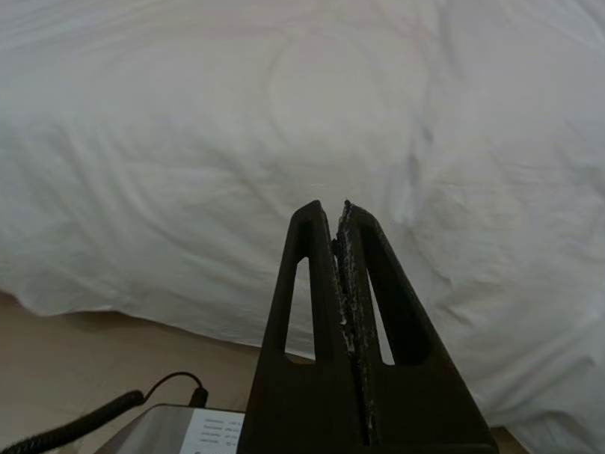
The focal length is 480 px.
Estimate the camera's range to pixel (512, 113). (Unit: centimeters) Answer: It's 47.4cm away.
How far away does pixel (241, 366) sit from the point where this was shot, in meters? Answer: Pixel (241, 366) sits about 0.996m away.
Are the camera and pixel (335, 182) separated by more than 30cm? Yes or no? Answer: yes
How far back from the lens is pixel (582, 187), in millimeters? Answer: Pixel (582, 187) sits about 455mm away.
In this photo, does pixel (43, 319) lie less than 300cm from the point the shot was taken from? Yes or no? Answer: yes
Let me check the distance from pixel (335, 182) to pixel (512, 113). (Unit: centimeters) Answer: ~21.3cm
